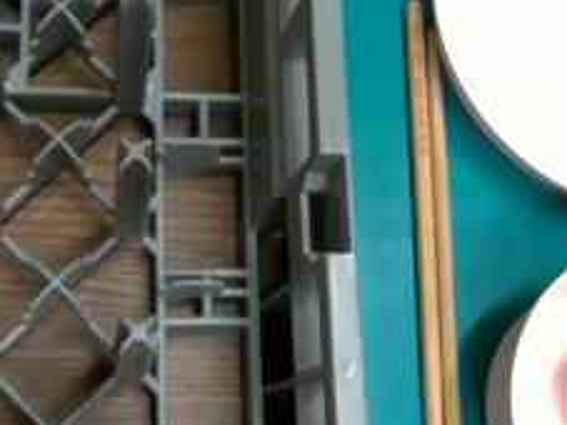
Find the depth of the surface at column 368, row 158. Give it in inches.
13.7in.
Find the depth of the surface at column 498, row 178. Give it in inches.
14.1in.
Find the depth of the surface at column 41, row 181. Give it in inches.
12.2in.
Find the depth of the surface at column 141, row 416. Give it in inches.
11.6in.
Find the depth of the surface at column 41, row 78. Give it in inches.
12.7in.
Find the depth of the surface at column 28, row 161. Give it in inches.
12.4in.
